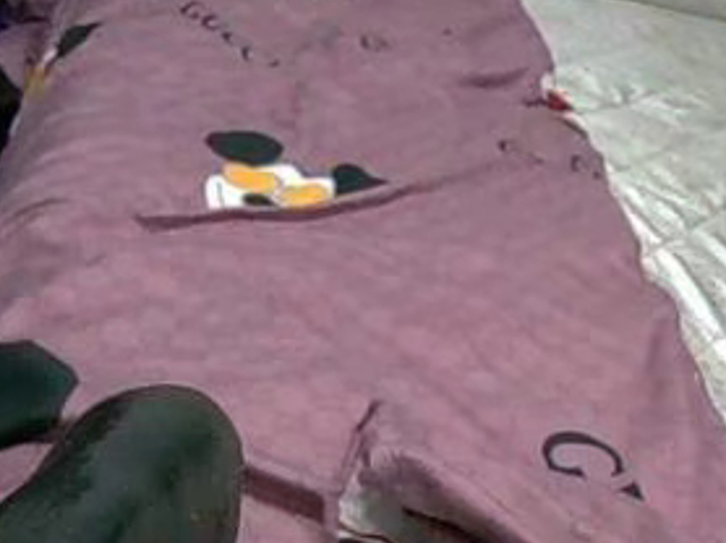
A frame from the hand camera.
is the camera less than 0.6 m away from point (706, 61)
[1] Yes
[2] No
2
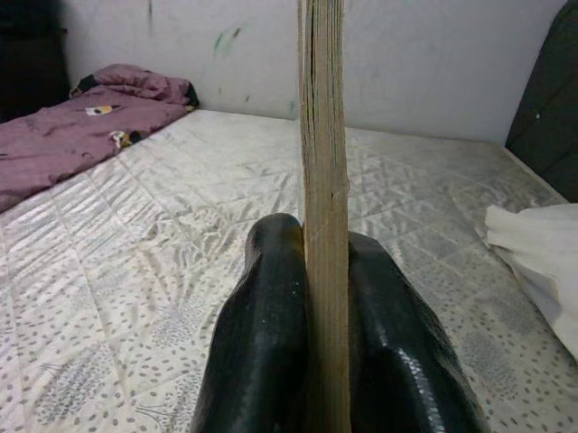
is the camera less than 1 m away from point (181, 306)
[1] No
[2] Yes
2
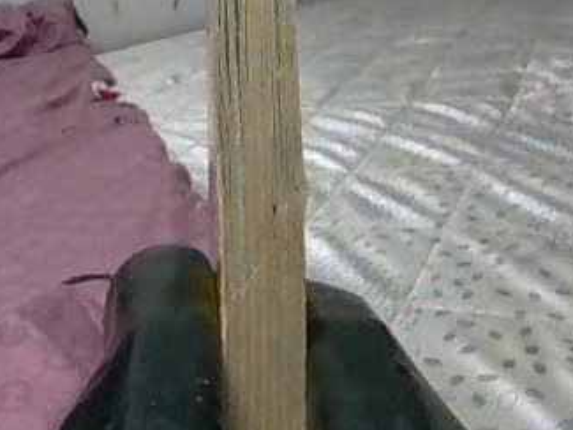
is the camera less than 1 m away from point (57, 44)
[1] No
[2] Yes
1
